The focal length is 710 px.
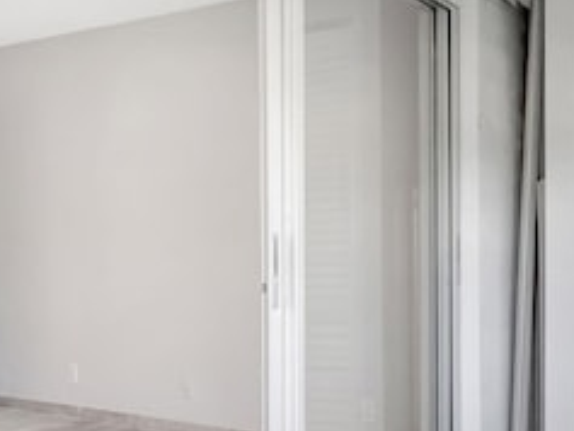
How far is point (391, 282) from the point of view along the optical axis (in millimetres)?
2409

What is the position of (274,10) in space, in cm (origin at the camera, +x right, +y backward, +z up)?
(-1, -190, 53)

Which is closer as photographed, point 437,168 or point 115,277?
point 437,168

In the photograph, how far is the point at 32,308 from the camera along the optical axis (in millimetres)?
5049

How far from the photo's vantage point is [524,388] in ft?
9.12

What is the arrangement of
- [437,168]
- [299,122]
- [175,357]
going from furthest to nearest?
[175,357] → [437,168] → [299,122]

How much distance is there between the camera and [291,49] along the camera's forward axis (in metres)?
1.93

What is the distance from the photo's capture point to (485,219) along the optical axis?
269cm

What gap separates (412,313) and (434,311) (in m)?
0.14

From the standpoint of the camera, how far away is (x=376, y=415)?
2.32 meters

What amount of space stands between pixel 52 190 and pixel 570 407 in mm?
3614

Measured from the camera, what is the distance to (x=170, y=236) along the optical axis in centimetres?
440

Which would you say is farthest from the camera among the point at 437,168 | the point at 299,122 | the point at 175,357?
the point at 175,357

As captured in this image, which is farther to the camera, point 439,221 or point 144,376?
point 144,376

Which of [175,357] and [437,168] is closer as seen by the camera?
[437,168]

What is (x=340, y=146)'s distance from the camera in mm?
2178

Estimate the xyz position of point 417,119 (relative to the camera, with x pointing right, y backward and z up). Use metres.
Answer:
(0.48, -2.53, 0.35)

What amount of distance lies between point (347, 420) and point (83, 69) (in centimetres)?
328

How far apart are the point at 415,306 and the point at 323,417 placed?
0.62 m

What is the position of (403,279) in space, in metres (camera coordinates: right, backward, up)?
(0.42, -2.46, -0.23)

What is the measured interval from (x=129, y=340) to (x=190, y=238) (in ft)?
2.55

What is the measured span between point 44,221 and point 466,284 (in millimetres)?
3169

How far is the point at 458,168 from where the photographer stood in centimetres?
265
